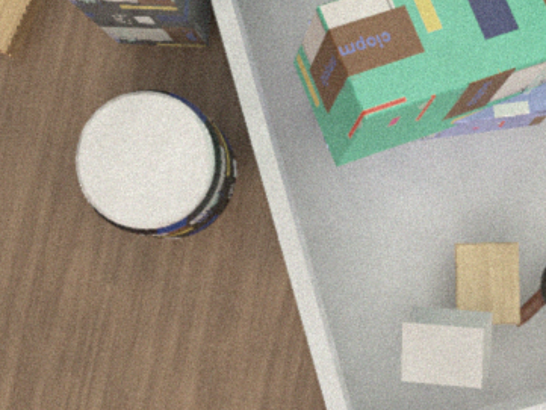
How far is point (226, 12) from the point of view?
0.850 metres

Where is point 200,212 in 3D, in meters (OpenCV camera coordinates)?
(-0.039, 0.004, 0.835)

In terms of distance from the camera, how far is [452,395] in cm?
90.2

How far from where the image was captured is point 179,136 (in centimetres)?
81.8

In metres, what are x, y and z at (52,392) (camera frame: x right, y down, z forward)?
(-0.132, 0.112, 0.923)

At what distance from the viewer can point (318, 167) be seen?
36.01 inches

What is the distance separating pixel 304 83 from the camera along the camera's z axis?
0.831 metres

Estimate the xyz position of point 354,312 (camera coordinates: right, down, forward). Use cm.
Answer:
(4.8, 6.4, 90.9)

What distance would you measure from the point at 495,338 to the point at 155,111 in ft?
0.809

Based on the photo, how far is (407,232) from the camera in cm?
90.9

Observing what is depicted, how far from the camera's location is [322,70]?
79.2 centimetres

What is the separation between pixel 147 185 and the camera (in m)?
0.818

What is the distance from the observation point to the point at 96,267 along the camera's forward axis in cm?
92.5
